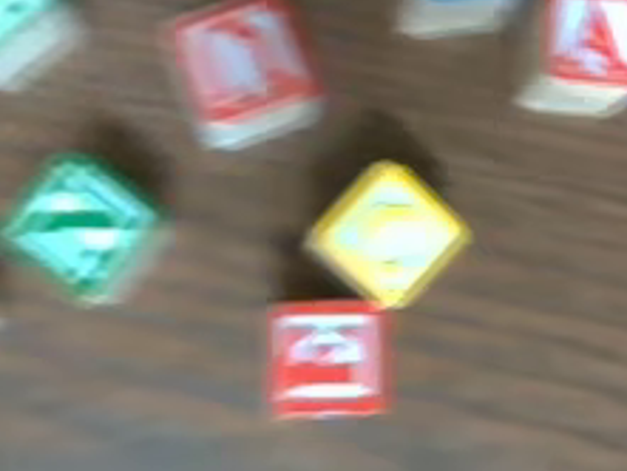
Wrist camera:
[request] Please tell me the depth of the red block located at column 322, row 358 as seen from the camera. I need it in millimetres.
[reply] 243 millimetres
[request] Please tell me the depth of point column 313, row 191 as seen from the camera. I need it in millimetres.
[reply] 280 millimetres
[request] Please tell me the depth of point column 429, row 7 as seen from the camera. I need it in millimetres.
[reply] 266 millimetres
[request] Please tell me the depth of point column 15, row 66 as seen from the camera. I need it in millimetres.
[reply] 269 millimetres
